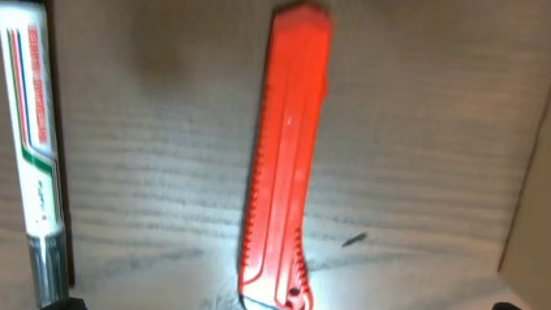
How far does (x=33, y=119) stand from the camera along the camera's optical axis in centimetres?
16.5

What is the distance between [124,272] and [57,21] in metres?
0.116

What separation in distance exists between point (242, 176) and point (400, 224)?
0.083 meters

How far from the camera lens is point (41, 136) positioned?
0.168 m

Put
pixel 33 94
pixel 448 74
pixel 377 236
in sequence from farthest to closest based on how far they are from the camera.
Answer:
pixel 377 236, pixel 448 74, pixel 33 94

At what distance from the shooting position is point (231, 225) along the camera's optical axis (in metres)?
0.202

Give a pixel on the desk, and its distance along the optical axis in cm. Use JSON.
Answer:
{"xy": [156, 94], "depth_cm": 18.1}

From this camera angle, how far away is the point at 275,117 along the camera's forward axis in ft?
0.581

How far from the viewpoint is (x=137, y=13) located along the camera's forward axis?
0.171m

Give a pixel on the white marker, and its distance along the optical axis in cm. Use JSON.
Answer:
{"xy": [34, 180], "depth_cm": 17.2}

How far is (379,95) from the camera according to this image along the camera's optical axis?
0.190 m

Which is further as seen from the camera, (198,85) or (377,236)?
(377,236)

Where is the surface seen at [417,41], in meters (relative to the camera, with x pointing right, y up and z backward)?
(0.062, 0.049, -0.185)

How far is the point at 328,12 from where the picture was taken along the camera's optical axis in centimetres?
17.7

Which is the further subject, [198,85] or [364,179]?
[364,179]

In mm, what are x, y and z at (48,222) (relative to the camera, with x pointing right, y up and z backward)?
(-97, -29, -180)

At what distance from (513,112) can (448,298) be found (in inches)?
4.15

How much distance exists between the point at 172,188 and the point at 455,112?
0.135m

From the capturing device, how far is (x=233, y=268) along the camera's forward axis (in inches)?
8.25
